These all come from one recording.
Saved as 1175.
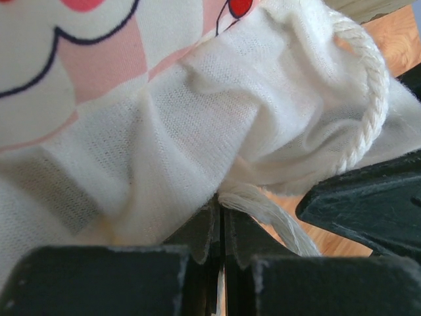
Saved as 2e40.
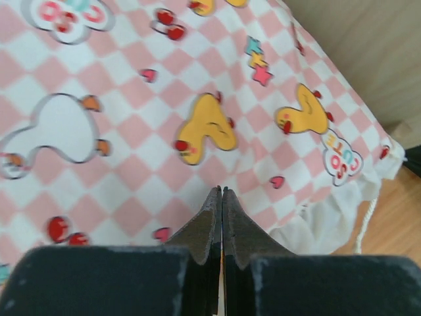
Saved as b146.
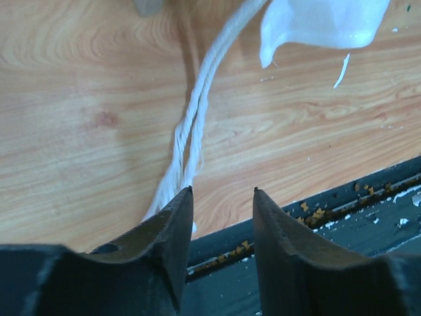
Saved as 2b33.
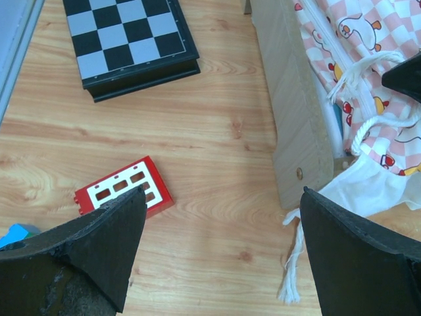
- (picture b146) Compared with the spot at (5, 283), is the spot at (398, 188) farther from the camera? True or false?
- true
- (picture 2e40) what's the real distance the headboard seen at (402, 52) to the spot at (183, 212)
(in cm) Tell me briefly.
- Best guess: 21.2 centimeters.
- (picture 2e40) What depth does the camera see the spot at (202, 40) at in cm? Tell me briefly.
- It's about 17.8 centimeters away.
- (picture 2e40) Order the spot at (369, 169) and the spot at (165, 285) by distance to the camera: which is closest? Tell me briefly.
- Should be the spot at (165, 285).
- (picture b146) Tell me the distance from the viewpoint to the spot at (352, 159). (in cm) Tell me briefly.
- It's about 27.8 centimeters away.
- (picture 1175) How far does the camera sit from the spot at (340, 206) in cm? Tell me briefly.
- The camera is 8.7 centimeters from the spot at (340, 206).
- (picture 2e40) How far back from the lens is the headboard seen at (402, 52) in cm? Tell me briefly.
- 21.8 centimeters or so.
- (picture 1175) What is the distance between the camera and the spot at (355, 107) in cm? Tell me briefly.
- The spot at (355, 107) sits about 9.7 centimeters away.
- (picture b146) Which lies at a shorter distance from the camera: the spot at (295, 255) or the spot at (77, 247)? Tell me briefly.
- The spot at (295, 255), I think.
